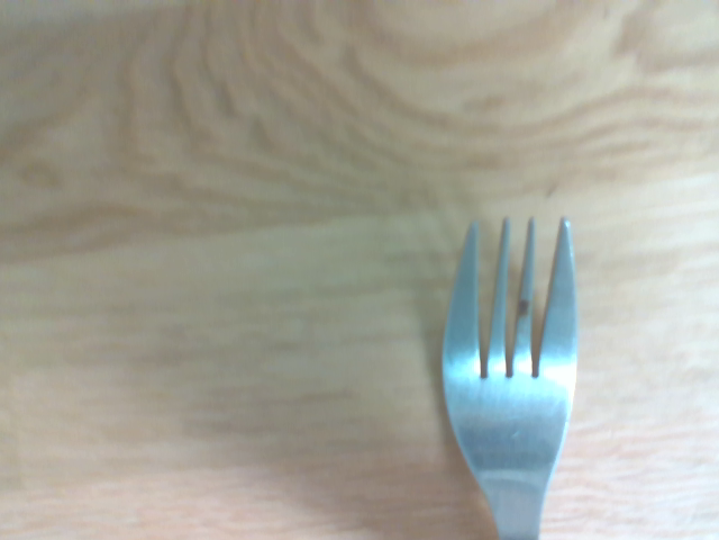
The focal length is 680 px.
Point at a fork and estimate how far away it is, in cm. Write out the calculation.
Pixel: (508, 404)
Endpoints: (444, 379), (574, 379)
Apparent size = 574 − 444 = 130 px
True size ≈ 2.8 cm
Depth = focal length × true size / apparent size = 680 × 2.8 / 130 = 14.6 cm
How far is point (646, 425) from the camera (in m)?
0.154
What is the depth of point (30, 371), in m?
0.158
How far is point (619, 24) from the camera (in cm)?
15.3
